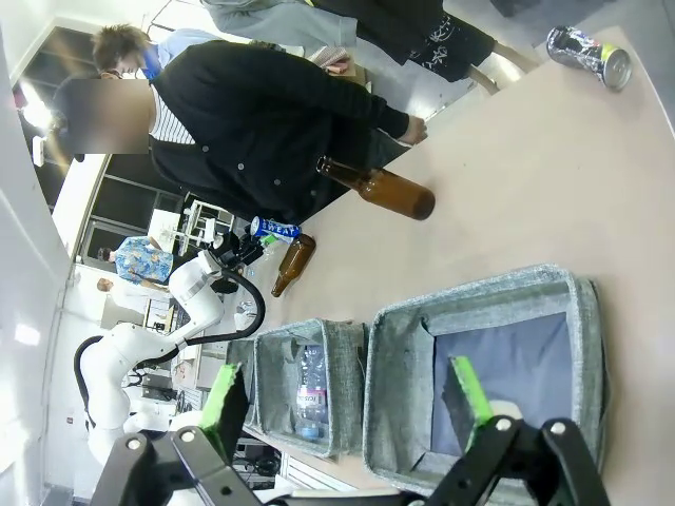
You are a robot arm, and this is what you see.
Which has more distance from the camera: the surface at (334, 366) or the surface at (579, 22)?
the surface at (579, 22)
Which has more distance from the camera: the surface at (503, 236) or the surface at (420, 82)?
the surface at (420, 82)
Which has more distance from the camera: the surface at (619, 444) or the surface at (37, 425)?
the surface at (37, 425)
Please verify whether the lens is less than 25 cm from the surface at (494, 334).
no
